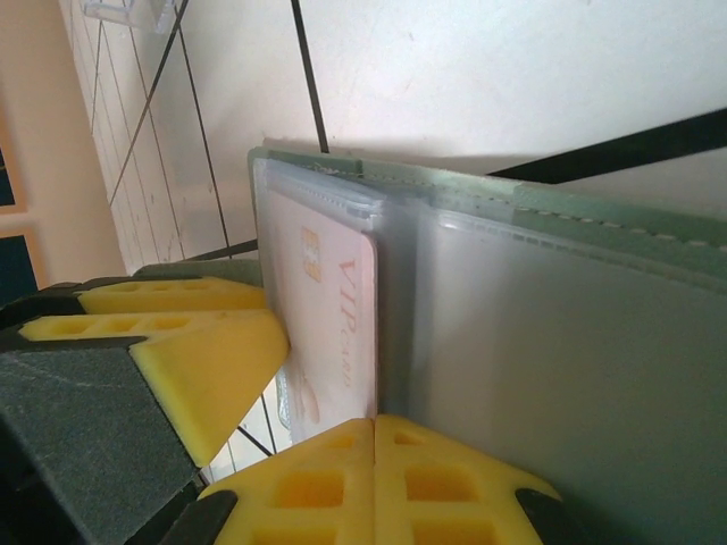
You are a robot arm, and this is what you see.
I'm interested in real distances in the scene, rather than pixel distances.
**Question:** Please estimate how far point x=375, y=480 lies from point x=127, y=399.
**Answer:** 2.6 in.

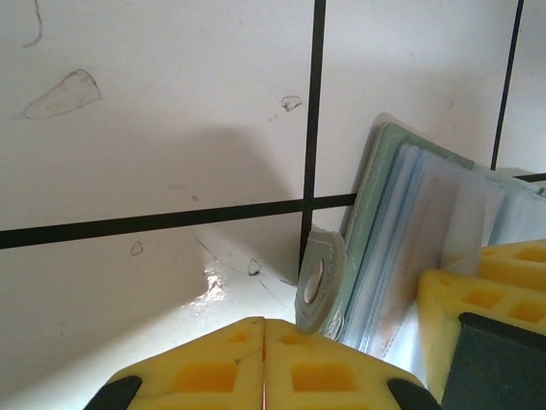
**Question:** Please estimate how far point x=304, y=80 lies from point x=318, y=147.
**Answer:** 0.8 in.

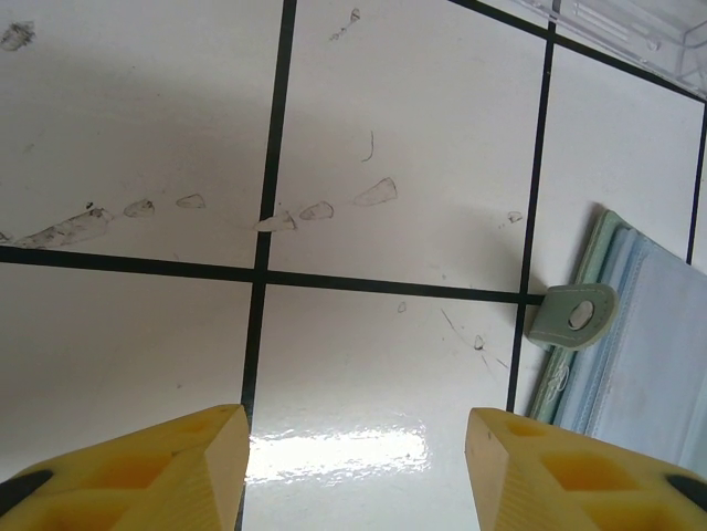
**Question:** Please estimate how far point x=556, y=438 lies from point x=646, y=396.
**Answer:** 5.5 in.

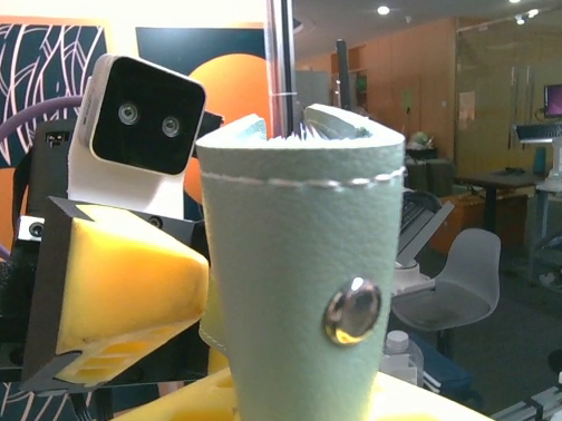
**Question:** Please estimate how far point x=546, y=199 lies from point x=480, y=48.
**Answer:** 74.7 in.

